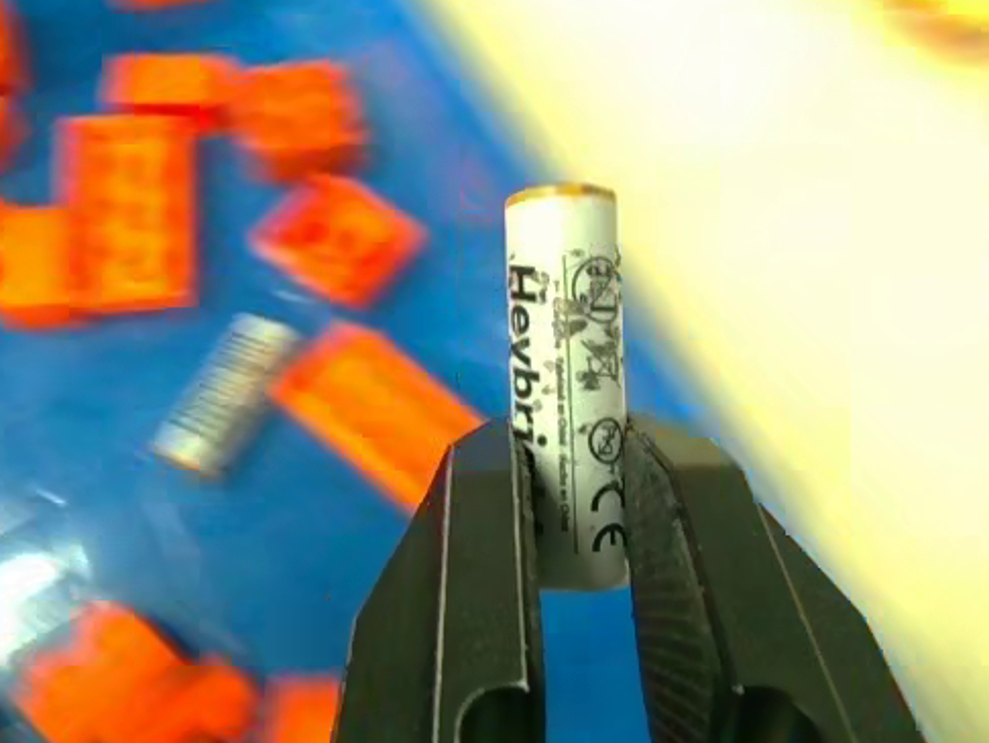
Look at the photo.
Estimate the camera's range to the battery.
9.2 cm.
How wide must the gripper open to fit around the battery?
1.3 cm.
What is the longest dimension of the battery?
4.6 cm.
